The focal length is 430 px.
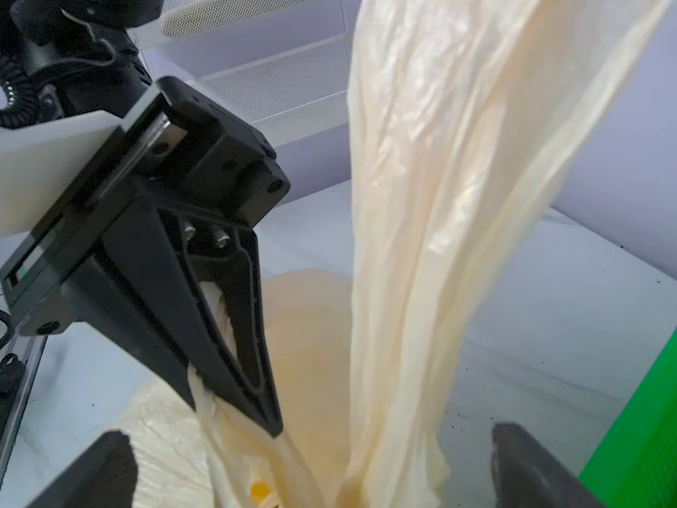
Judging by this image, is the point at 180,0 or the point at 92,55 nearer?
the point at 92,55

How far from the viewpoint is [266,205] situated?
182mm

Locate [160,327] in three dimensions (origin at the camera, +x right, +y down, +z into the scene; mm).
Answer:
(-58, 22, 138)

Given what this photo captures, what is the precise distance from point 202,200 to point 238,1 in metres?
0.42

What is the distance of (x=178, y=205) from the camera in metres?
0.14

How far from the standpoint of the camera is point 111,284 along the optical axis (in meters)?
0.14

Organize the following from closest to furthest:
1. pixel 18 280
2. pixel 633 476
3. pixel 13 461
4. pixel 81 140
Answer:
pixel 81 140 → pixel 18 280 → pixel 633 476 → pixel 13 461

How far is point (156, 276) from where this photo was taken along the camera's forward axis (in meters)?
0.13

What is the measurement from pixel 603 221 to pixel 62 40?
598mm

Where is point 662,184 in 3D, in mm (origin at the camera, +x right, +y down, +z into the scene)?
(338, -72, 475)

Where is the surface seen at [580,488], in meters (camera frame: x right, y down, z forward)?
(0.040, 0.036, 0.080)

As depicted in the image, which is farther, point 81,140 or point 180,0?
point 180,0

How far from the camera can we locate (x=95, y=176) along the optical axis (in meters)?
0.14

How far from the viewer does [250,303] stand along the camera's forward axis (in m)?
0.17

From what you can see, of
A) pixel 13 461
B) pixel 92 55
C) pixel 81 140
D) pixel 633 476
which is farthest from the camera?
pixel 13 461

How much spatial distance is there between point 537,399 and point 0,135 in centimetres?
42.6

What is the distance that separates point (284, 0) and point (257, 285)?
1.545 ft

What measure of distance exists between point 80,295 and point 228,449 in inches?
2.62

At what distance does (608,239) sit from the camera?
1.851ft

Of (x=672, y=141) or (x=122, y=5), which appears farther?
(x=672, y=141)

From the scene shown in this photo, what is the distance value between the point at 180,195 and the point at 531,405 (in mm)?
365

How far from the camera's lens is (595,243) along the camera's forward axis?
54.1cm

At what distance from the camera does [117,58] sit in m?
0.17
